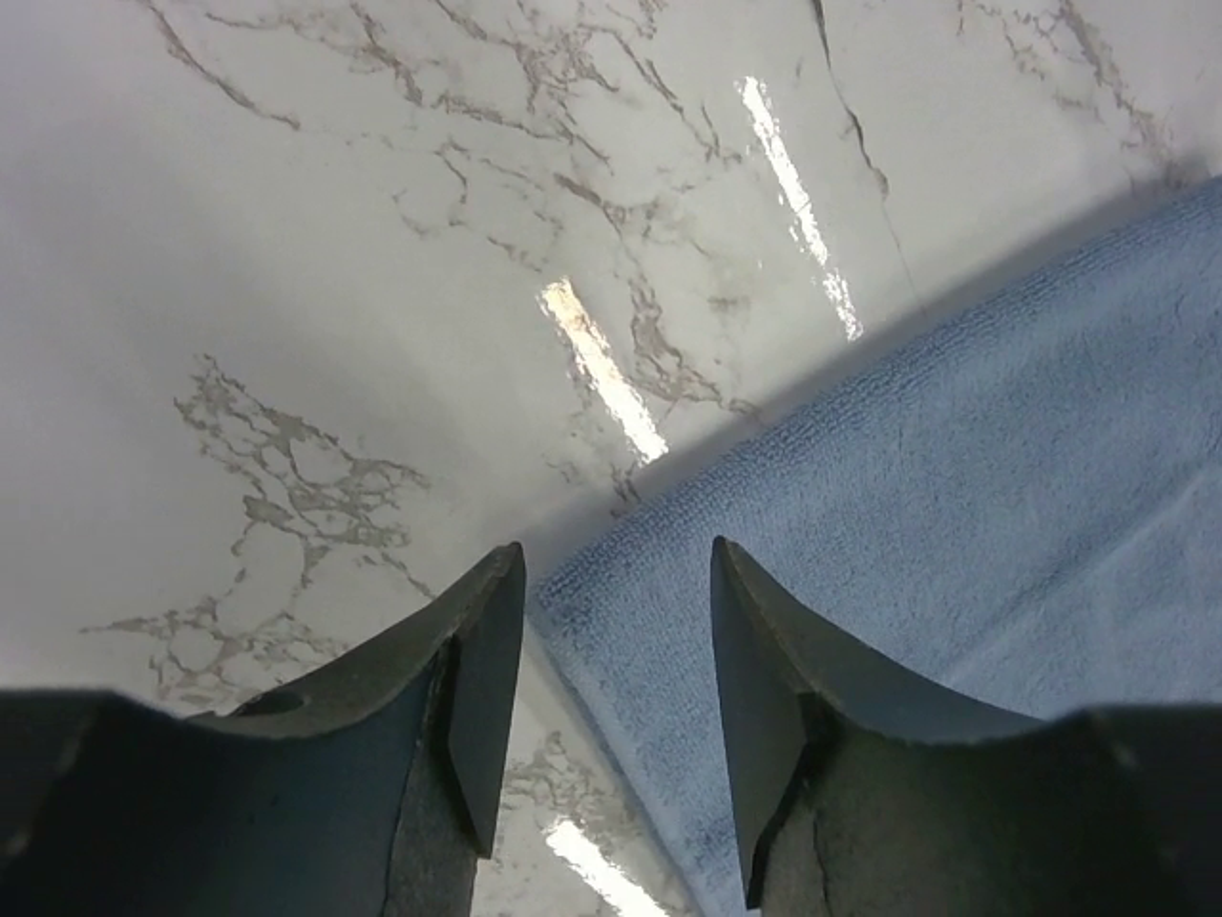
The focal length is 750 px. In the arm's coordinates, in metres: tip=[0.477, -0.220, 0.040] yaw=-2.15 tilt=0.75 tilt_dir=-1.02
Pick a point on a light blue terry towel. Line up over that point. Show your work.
Light blue terry towel: pixel (995, 505)
Going straight down, the gripper lands at: (571, 517)
Offset right in the image ~ 0.130 m
Offset up in the image ~ -0.009 m
Image right, in the arm's axes = (cos(yaw), sin(yaw)) = (cos(-2.15), sin(-2.15)) = (-0.547, -0.837)
Image up, in the arm's axes = (-sin(yaw), cos(yaw)) = (0.837, -0.547)
Move = offset right * image right + offset up * image up = 0.130 * (-0.547, -0.837) + (-0.009) * (0.837, -0.547) = (-0.079, -0.104) m
Target = tip + move = (0.477, -0.220) + (-0.079, -0.104) = (0.398, -0.324) m
Distance to move = sqrt((-0.079)**2 + (-0.104)**2) = 0.131 m
Already lined up (within 0.02 m)? 0.131 >= 0.02, so no
